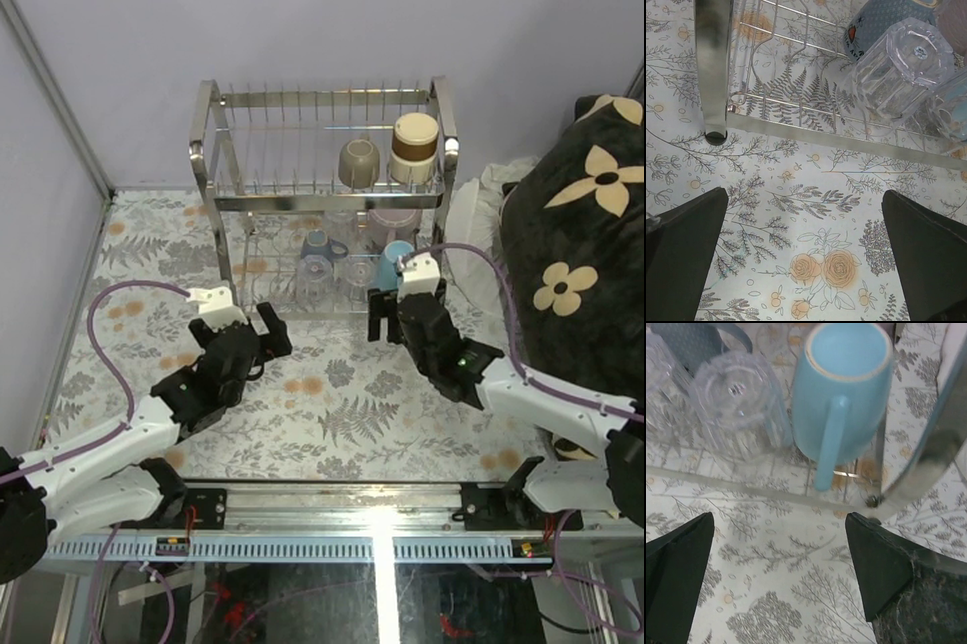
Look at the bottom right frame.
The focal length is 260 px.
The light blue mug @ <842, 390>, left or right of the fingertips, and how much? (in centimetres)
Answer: right by 4.0 cm
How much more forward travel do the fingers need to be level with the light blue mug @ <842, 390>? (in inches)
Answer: 3.0 in
